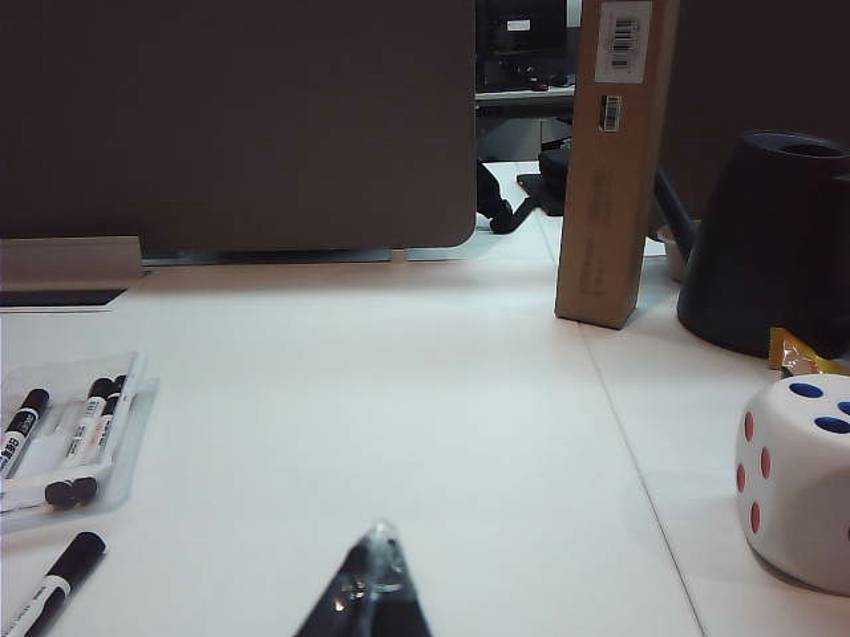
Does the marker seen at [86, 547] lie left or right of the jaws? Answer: left
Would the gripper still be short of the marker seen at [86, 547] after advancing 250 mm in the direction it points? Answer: no
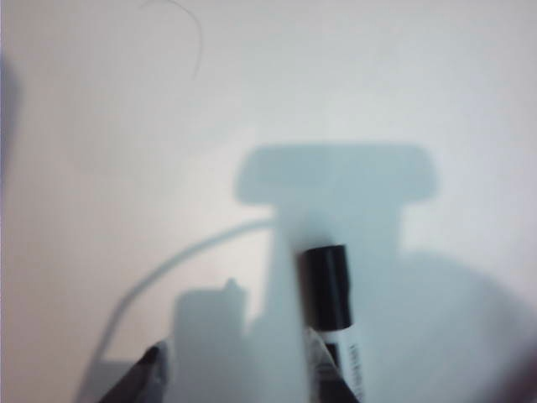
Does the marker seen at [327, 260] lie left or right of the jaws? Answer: right
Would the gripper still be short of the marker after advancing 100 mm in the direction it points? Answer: no
